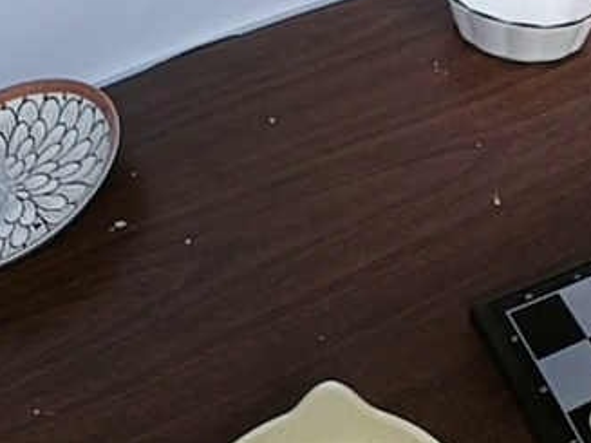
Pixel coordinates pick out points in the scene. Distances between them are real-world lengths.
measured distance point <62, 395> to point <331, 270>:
17.6 cm.
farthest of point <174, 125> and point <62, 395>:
Point <174, 125>.
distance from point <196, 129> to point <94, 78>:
14.9 cm.
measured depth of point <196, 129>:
46.5 cm.
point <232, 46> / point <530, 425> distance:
41.0 cm.
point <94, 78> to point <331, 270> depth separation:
18.0 cm.
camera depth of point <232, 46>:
53.8 cm.
